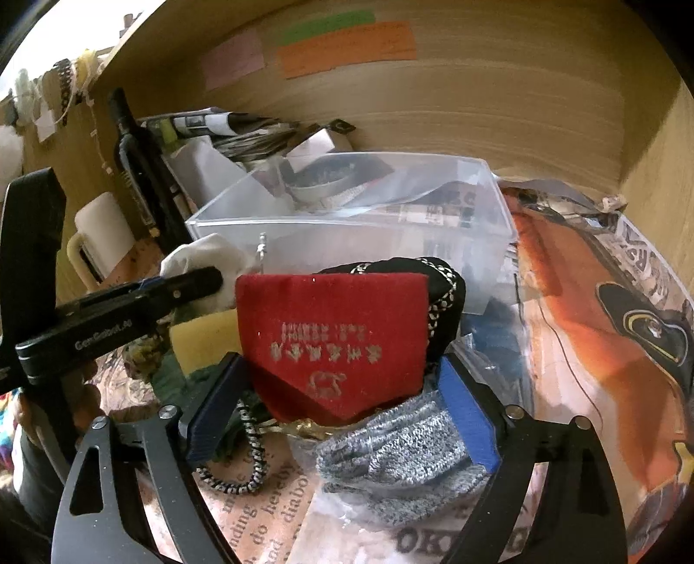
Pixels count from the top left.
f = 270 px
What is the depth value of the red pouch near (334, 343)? 0.103 m
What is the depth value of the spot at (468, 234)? 0.137 m
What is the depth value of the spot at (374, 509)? 0.094 m
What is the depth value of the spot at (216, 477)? 0.112 m
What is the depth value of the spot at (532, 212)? 0.297 m
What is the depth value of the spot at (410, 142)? 0.335 m
